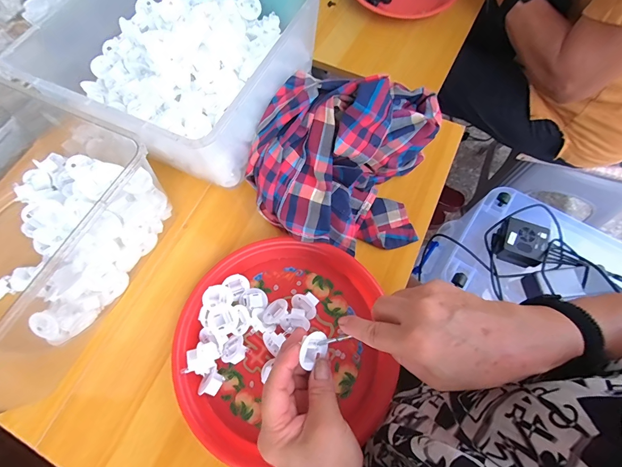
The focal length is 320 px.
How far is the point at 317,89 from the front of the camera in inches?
14.39

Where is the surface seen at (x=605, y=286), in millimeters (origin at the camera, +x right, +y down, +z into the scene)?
(518, 94, 564)

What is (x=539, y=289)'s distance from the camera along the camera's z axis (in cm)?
60.0

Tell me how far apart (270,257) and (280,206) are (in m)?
0.069

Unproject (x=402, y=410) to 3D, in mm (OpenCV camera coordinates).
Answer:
(89, 173, 316)

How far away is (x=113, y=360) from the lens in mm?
399

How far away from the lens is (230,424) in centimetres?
34.2

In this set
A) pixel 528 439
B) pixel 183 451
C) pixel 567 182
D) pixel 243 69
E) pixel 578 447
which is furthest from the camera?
pixel 567 182

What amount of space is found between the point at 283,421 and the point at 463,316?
0.157 metres

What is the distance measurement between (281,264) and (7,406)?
0.338m

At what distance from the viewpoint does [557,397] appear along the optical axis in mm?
215

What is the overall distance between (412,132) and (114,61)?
16.56 inches

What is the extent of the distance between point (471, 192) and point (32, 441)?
108.4 cm

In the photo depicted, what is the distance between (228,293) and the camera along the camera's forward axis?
37.6cm

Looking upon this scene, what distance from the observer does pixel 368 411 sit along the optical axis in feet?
1.097

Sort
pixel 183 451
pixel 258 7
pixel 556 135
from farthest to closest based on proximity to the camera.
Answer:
pixel 556 135 > pixel 258 7 > pixel 183 451

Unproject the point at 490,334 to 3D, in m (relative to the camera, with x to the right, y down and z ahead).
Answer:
(0.126, 0.071, 0.226)

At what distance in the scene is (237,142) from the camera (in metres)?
0.413

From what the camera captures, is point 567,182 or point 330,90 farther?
point 567,182

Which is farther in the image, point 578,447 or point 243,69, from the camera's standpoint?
point 243,69

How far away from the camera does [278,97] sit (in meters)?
0.408

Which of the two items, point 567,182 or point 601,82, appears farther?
point 567,182

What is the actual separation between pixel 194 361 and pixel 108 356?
0.143 m
